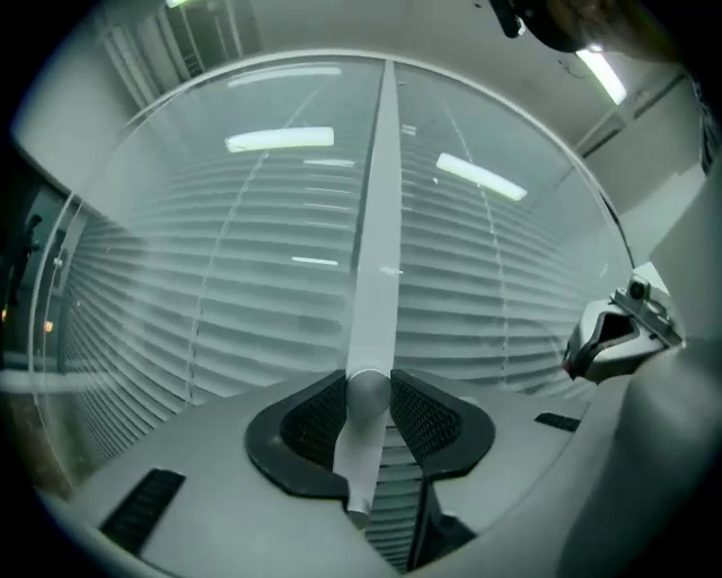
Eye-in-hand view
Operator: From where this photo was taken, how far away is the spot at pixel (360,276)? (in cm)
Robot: 12.7 centimetres
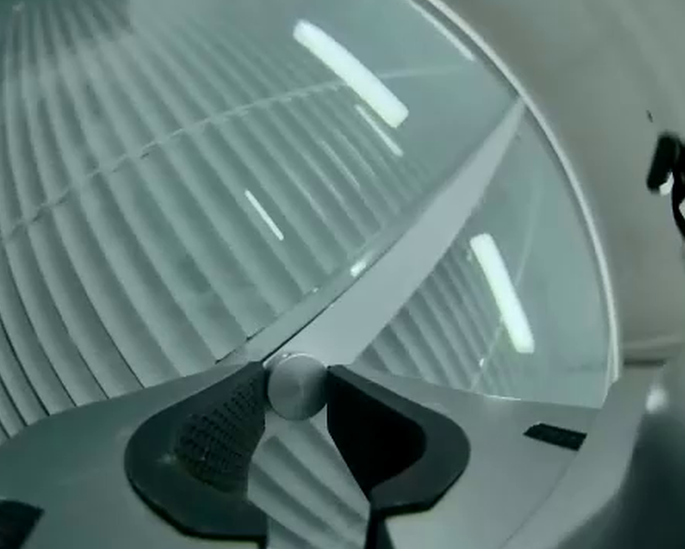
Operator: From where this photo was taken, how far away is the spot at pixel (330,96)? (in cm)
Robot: 21.9 centimetres
